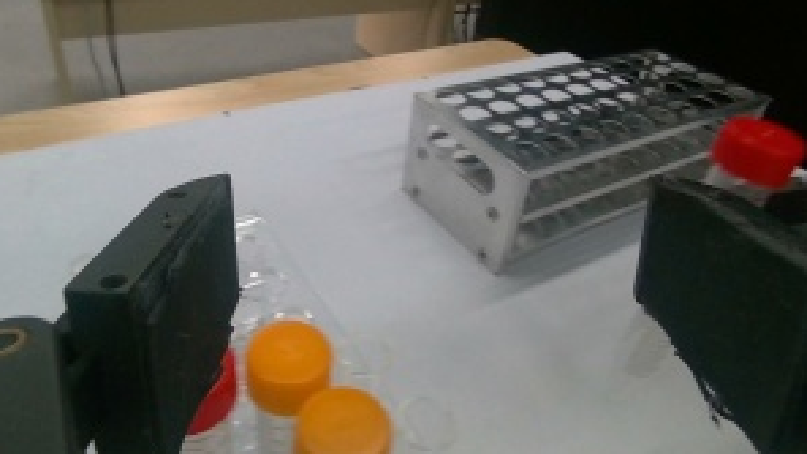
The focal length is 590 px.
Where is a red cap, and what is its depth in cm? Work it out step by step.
Location: (759, 150)
Opposite edges: (744, 180), (772, 124)
Span in the image = √((772 − 744)² + (180 − 124)²) = 63 px
True span ≈ 1.7 cm
Distance = focal length × true span / span in the image = 590 × 1.7 / 63 = 15.9 cm
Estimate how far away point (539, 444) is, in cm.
26.1
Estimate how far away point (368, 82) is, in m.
0.60
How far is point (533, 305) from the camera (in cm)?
33.2
